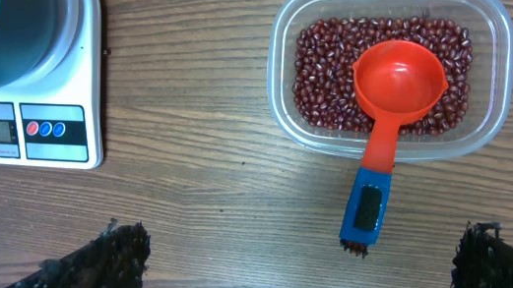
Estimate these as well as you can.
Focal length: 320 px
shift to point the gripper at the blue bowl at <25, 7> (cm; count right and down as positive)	(-20.5, -5.5)
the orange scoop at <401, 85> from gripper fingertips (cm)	18.6
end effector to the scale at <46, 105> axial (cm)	20.7
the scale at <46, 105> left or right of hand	left
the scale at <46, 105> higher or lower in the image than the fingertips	higher
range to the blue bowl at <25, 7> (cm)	23.0
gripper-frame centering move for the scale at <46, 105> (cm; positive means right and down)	(-24.6, 3.4)
